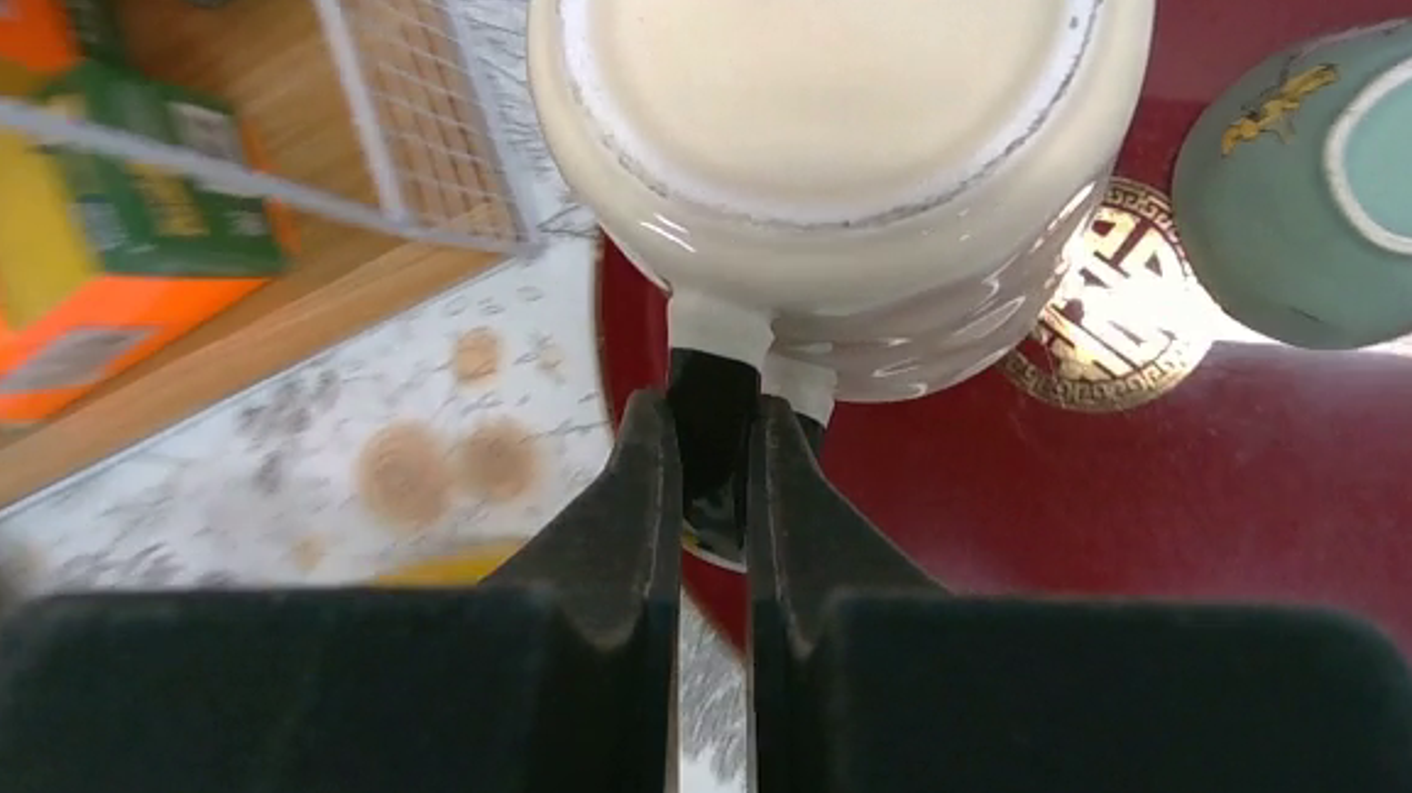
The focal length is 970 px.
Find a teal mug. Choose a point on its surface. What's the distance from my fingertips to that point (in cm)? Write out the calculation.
Where the fingertips would meet: at (723, 416), depth: about 14.9 cm
Teal mug: at (1344, 184), depth: about 21.3 cm
Ahead = object depth - fingertip depth = 21.3 - 14.9 = 6.4 cm
Right of the fingertips: about 13.8 cm
Down from the fingertips: about -4.3 cm
Total distance = sqrt(ahead^2 + right^2 + down^2) = sqrt(6.4^2 + 13.8^2 + (-4.3)^2) = 15.8 cm
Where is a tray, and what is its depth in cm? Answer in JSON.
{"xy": [1153, 451], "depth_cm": 27.9}
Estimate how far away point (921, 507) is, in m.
0.298
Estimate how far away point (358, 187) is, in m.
0.351
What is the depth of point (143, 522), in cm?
39.0
